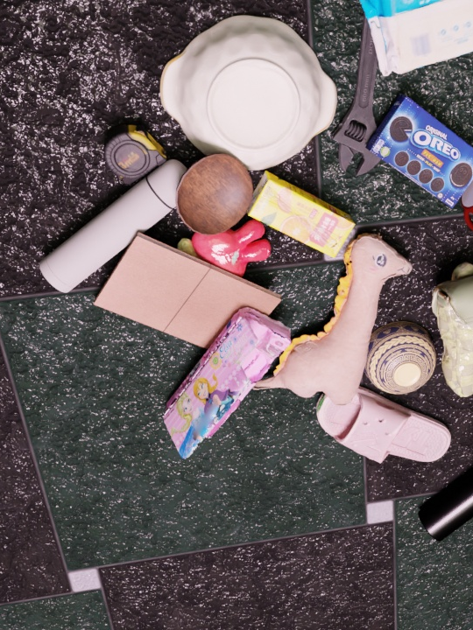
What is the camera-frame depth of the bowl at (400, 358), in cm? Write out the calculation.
Edges: (399, 321), (399, 395)
Actual size across the view ≈ 11.0 cm
Size in the image = 395 - 321 = 74 px
Focal length ≈ 800 px
Depth = focal length * actual size / size in the image = 800 * 11.0 / 74 = 118.9 cm
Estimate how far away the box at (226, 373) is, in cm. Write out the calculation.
Edges: (276, 320), (175, 446)
Actual size across the view ≈ 22.5 cm
Size in the image = sqrt((276 - 175)^2 + (446 - 320)^2) = 161 px
Depth = focal length * actual size / size in the image = 800 * 22.5 / 161 = 111.8 cm
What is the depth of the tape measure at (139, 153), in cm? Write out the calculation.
Edges: (115, 128), (146, 174)
Actual size across the view ≈ 6.8 cm
Size in the image = sqrt((146 - 115)^2 + (174 - 128)^2) = 55 px
Depth = focal length * actual size / size in the image = 800 * 6.8 / 55 = 98.9 cm
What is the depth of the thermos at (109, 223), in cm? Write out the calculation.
Edges: (46, 280), (186, 170)
Actual size across the view ≈ 22.6 cm
Size in the image = sqrt((186 - 46)^2 + (280 - 170)^2) = 178 px
Depth = focal length * actual size / size in the image = 800 * 22.6 / 178 = 101.6 cm
